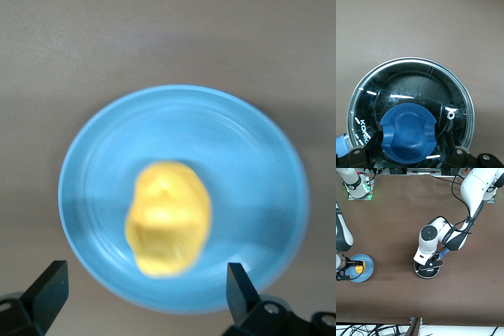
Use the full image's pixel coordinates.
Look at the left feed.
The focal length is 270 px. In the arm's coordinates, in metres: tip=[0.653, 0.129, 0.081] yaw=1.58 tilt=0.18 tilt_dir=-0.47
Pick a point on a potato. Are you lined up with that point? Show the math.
Potato: pixel (167, 218)
Spot straight below the gripper: (155, 239)
Offset right in the picture ≈ 0.009 m
Offset up in the picture ≈ 0.019 m
Picture right, in the arm's axes = (cos(yaw), sin(yaw)) = (cos(1.58), sin(1.58)) = (-0.009, 1.000)
Picture up, in the arm's axes = (-sin(yaw), cos(yaw)) = (-1.000, -0.009)
Move = offset right × picture right + offset up × picture up = 0.009 × (-0.009, 1.000) + 0.019 × (-1.000, -0.009) = (-0.019, 0.009) m
New position = tip + move = (0.653, 0.129) + (-0.019, 0.009) = (0.634, 0.138) m
Distance to move = √((-0.019)² + 0.009²) = 0.021 m
Lined up (within 0.02 m)? 0.021 ≥ 0.02, so no
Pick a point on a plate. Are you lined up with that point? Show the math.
Plate: pixel (257, 168)
Spot straight below the gripper: (155, 239)
Offset right in the picture ≈ 0.078 m
Offset up in the picture ≈ 0.043 m
Picture right, in the arm's axes = (cos(yaw), sin(yaw)) = (cos(1.58), sin(1.58)) = (-0.009, 1.000)
Picture up, in the arm's axes = (-sin(yaw), cos(yaw)) = (-1.000, -0.009)
Move = offset right × picture right + offset up × picture up = 0.078 × (-0.009, 1.000) + 0.043 × (-1.000, -0.009) = (-0.044, 0.078) m
New position = tip + move = (0.653, 0.129) + (-0.044, 0.078) = (0.609, 0.207) m
Distance to move = √((-0.044)² + 0.078²) = 0.090 m
Lined up (within 0.02 m)? 0.090 ≥ 0.02, so no
